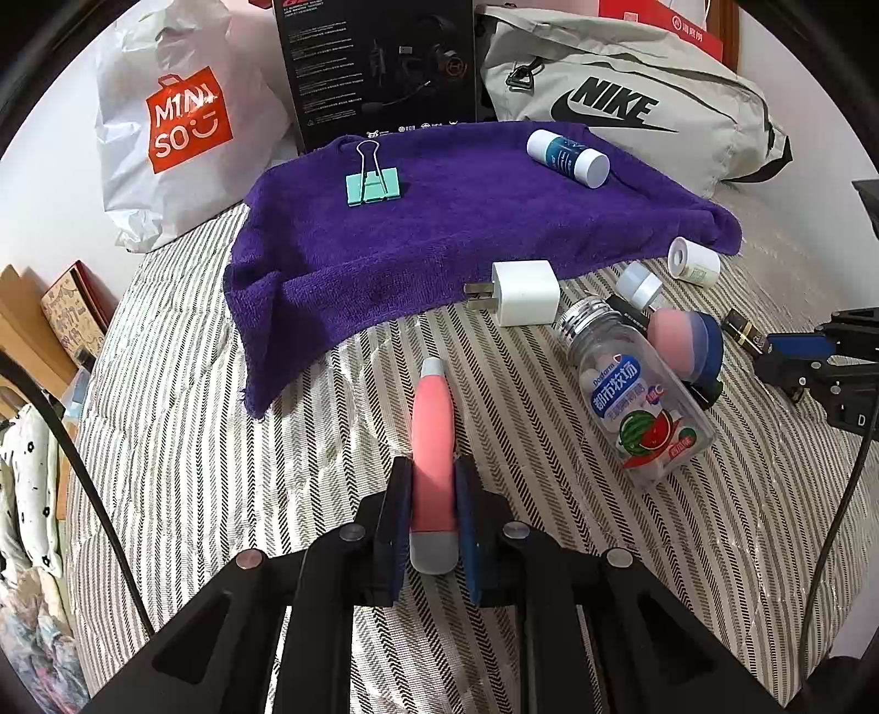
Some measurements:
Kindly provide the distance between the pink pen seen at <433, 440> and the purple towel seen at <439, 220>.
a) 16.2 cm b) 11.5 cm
a)

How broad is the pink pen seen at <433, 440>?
1.4 cm

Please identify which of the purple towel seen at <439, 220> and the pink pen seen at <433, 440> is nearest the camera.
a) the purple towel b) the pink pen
b)

